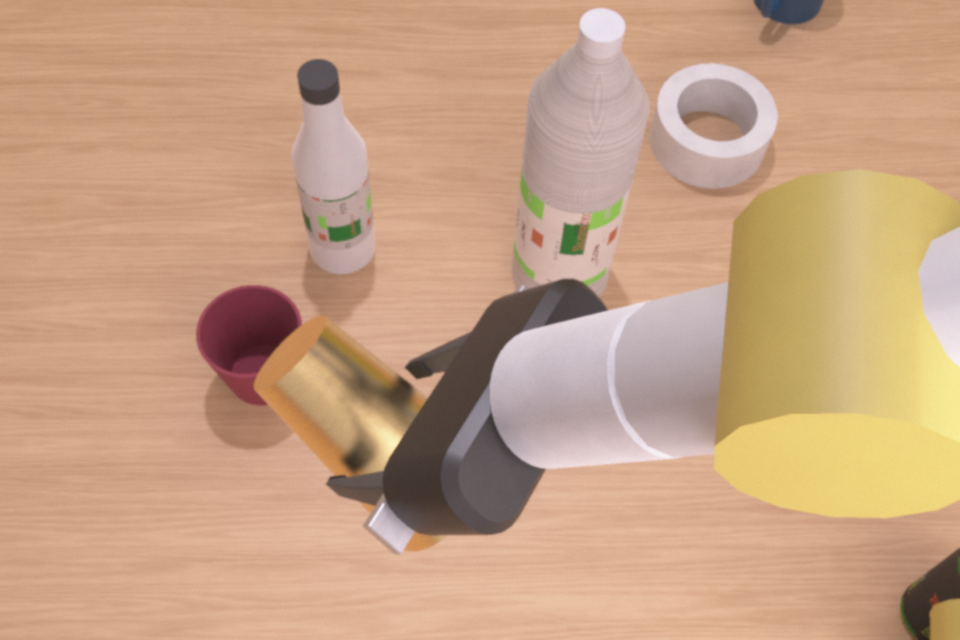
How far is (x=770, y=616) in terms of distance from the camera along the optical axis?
86.5 cm

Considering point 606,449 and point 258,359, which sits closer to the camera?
point 606,449

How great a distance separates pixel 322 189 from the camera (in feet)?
2.926

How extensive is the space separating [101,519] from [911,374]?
744 mm

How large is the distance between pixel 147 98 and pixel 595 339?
2.737 feet

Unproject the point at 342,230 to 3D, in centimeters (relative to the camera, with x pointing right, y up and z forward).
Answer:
(-11.6, 7.6, 94.4)

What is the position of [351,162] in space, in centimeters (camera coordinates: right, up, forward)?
(-10.1, 12.4, 88.1)

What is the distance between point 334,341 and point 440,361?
54 mm

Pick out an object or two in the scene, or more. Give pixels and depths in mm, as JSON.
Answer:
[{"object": "bottle", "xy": [579, 158], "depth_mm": 797}, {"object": "cup", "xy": [245, 334], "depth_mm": 945}]

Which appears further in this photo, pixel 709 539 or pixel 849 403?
pixel 709 539

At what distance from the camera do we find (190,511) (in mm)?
893

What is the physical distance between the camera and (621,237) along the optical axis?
40.63 inches

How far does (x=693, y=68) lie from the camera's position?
1071 millimetres

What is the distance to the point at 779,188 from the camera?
1.073 feet

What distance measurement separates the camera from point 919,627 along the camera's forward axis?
0.842m

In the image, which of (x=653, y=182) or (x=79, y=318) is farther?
(x=653, y=182)

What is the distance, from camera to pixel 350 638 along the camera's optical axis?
0.848m

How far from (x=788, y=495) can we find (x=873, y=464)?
0.035 metres
